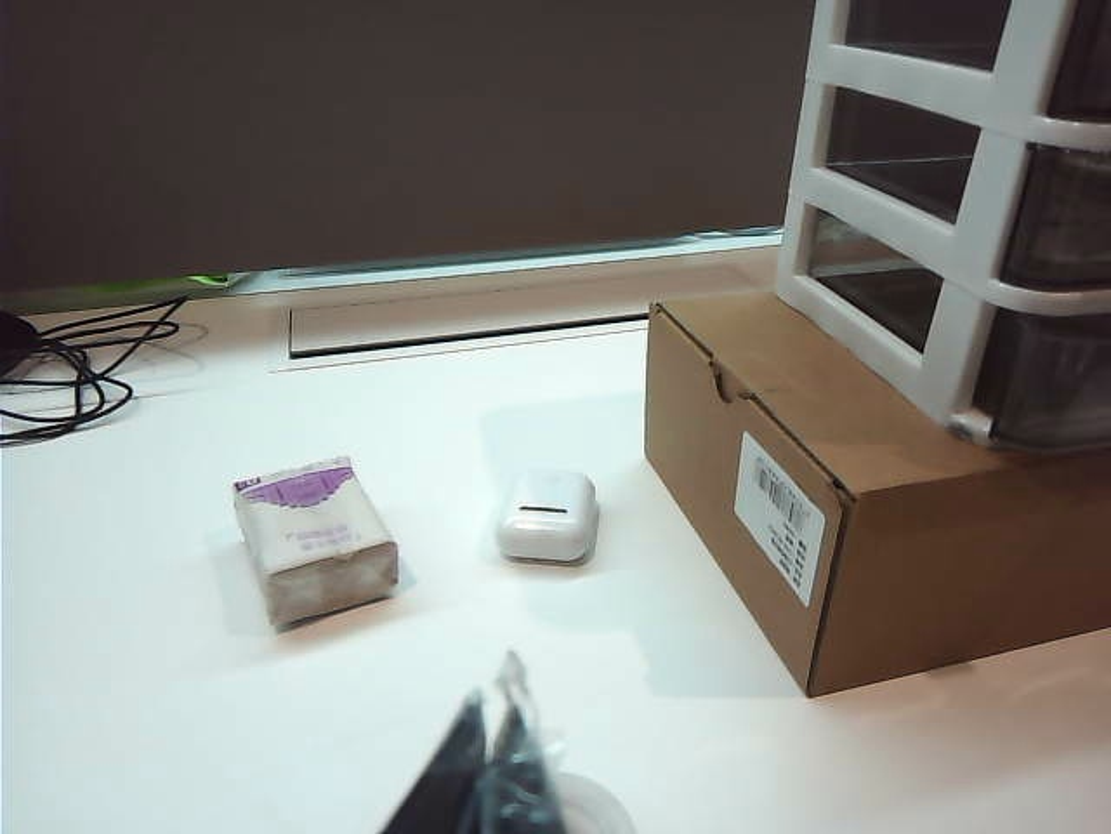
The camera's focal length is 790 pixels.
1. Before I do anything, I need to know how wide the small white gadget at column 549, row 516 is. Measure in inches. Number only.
1.7
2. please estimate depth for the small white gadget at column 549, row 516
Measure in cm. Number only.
34.5
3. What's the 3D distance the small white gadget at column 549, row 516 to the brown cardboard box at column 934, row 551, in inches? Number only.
6.0
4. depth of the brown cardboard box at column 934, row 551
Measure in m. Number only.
0.272
